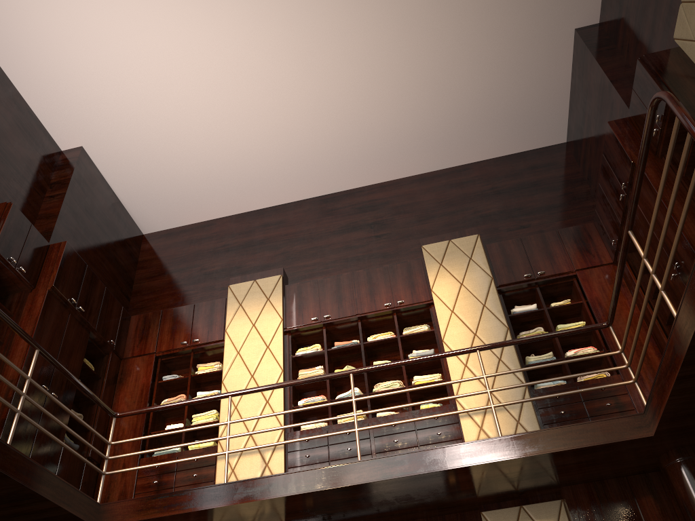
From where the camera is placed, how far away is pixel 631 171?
4798mm

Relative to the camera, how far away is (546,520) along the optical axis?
4302 mm

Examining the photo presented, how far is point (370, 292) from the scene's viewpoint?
6053mm

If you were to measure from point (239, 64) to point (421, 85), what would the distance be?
1.95 metres

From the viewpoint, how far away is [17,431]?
14.8 feet

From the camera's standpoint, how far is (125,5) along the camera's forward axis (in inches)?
222

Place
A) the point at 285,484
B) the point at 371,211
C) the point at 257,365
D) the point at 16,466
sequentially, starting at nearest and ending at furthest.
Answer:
the point at 16,466 → the point at 285,484 → the point at 257,365 → the point at 371,211

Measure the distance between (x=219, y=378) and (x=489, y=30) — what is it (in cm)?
445

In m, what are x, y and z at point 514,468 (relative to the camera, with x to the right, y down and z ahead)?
(1.11, 1.39, 4.02)

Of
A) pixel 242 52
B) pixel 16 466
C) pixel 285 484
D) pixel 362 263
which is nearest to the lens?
pixel 16 466

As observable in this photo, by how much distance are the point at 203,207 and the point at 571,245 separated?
4394mm

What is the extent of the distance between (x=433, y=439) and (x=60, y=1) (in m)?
5.15

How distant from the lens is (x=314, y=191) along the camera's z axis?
7.55 meters

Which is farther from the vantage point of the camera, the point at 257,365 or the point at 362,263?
the point at 362,263

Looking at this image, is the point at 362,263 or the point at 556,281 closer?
the point at 556,281

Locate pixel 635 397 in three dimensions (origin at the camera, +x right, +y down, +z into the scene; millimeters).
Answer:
(2292, 1088, 4787)

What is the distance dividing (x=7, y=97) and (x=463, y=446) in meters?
5.42

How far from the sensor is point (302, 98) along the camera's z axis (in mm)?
6535

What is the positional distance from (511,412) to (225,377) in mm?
2613

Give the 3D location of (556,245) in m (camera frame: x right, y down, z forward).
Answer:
(2.05, -0.15, 5.92)

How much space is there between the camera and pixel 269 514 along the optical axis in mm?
4291

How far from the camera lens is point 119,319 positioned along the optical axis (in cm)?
625
